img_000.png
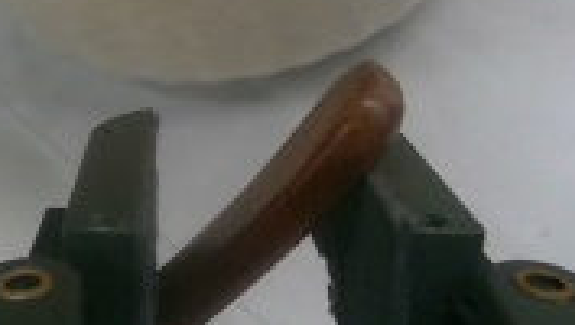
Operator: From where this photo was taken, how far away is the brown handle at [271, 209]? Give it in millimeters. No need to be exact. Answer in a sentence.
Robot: The camera is separated from the brown handle at [271, 209] by 92 mm.
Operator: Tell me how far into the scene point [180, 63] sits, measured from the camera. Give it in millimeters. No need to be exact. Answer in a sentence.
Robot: Point [180, 63] has a depth from the camera of 178 mm.
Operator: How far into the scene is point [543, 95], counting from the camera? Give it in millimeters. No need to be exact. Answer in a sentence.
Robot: In camera coordinates, point [543, 95] has a depth of 198 mm.
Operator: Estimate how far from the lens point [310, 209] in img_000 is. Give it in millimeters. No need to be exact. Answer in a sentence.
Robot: Measured from the camera, point [310, 209] in img_000 is 92 mm away.
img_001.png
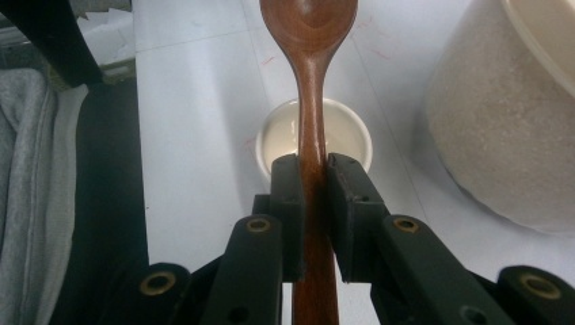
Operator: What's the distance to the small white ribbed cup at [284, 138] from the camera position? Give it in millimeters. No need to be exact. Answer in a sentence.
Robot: In this image, the depth of the small white ribbed cup at [284, 138] is roughly 178 mm.
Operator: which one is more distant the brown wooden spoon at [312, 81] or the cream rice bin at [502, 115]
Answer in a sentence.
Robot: Seen from the camera, of the brown wooden spoon at [312, 81] and the cream rice bin at [502, 115] the further one is the cream rice bin.
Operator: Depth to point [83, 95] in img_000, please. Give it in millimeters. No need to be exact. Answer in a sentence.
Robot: Point [83, 95] in img_000 lies at roughly 212 mm from the camera.
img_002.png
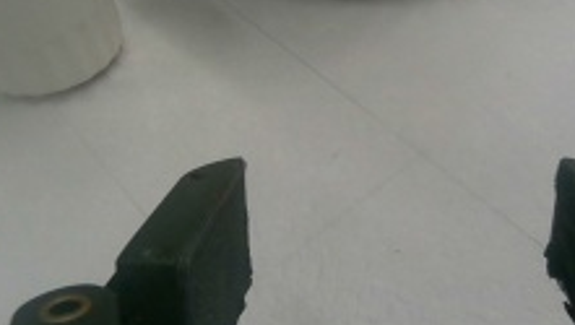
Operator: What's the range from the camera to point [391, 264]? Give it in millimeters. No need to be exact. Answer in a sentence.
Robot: Judging by eye, point [391, 264] is 183 mm from the camera.
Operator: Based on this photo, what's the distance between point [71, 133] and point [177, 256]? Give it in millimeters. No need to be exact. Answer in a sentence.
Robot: Between point [71, 133] and point [177, 256], the distance is 173 mm.
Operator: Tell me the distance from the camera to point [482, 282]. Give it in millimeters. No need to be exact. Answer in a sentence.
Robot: Point [482, 282] has a depth from the camera of 176 mm.
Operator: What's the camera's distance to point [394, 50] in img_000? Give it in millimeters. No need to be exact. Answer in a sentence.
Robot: Measured from the camera, point [394, 50] in img_000 is 210 mm away.
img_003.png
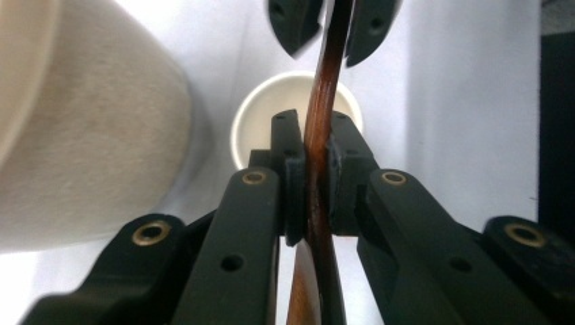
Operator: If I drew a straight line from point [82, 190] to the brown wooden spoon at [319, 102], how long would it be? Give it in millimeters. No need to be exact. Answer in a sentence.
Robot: The straight-line distance between point [82, 190] and the brown wooden spoon at [319, 102] is 135 mm.
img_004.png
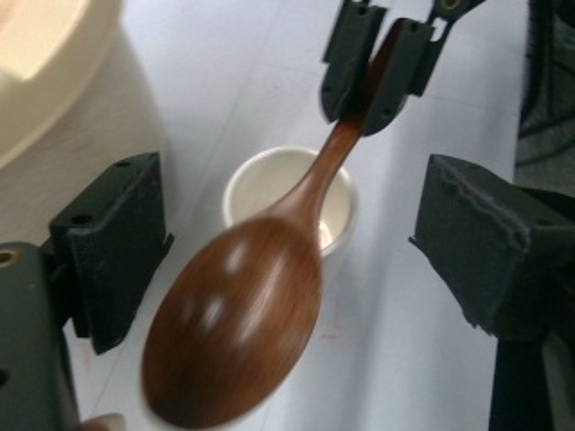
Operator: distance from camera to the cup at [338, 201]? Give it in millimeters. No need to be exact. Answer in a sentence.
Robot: The distance from the camera to the cup at [338, 201] is 194 mm.
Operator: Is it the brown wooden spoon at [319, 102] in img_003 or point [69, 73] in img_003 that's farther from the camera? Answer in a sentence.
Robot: Ranking the brown wooden spoon at [319, 102] in img_003 and point [69, 73] in img_003 by depth, the farther comes out as point [69, 73] in img_003.
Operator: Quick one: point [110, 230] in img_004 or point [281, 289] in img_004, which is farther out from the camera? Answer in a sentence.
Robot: Between point [281, 289] in img_004 and point [110, 230] in img_004, the object deeper in the scene is point [281, 289] in img_004.
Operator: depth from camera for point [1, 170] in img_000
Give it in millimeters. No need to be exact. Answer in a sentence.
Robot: The z-distance from the camera to point [1, 170] in img_000 is 201 mm.
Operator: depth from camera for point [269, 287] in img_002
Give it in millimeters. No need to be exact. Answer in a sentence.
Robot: From the lens, point [269, 287] in img_002 is about 181 mm away.
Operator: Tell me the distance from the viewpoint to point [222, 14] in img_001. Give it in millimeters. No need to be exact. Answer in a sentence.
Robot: Point [222, 14] in img_001 sits 286 mm from the camera.
